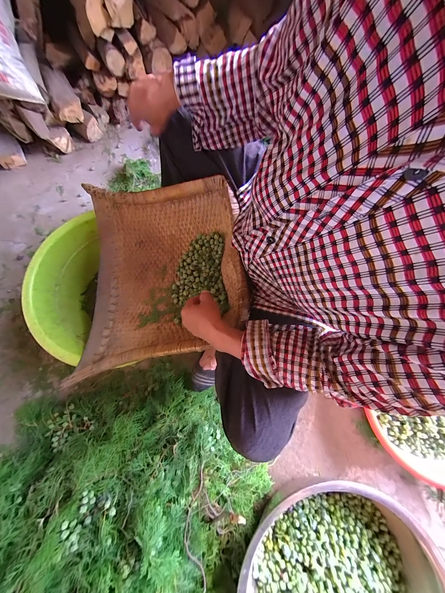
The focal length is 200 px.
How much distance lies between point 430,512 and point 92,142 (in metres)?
1.757

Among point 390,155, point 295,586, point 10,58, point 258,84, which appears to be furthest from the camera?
point 10,58

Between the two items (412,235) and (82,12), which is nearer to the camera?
(412,235)

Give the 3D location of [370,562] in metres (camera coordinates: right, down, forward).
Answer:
(0.359, 0.644, 0.481)

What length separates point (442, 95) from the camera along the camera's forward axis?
0.116 metres

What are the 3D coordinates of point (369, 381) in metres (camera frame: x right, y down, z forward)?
(0.163, 0.094, 0.220)

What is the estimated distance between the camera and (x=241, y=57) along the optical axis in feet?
0.942

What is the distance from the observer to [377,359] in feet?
0.690

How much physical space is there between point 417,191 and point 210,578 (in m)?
0.840

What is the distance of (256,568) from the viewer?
1.636ft

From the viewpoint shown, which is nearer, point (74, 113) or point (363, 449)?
point (363, 449)

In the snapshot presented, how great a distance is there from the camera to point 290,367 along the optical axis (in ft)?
0.942

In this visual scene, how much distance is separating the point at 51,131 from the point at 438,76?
1.202 meters

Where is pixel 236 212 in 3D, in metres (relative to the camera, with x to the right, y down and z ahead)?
(0.031, -0.183, 0.433)

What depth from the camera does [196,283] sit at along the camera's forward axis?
52.4cm

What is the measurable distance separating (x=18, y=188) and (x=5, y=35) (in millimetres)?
456

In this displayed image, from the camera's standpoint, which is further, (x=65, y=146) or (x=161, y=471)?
(x=65, y=146)

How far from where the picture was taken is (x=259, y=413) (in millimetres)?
297

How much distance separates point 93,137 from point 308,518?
1540 mm

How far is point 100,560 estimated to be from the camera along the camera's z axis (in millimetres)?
426

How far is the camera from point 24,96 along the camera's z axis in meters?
0.665

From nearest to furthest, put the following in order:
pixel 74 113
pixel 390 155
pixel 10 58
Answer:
1. pixel 390 155
2. pixel 10 58
3. pixel 74 113

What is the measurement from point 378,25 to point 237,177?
327 mm
